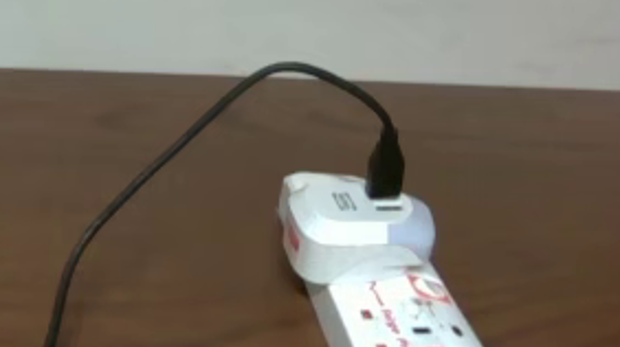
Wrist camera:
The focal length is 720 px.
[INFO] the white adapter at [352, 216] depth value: 13.9 inches.
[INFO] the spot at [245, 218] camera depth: 17.3 inches.
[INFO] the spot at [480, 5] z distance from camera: 25.9 inches.
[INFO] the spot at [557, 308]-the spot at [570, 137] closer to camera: The spot at [557, 308].
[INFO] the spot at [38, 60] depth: 22.7 inches.
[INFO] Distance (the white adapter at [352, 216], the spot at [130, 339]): 4.8 inches.
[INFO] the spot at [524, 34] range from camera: 26.8 inches.
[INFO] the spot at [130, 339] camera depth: 13.1 inches.
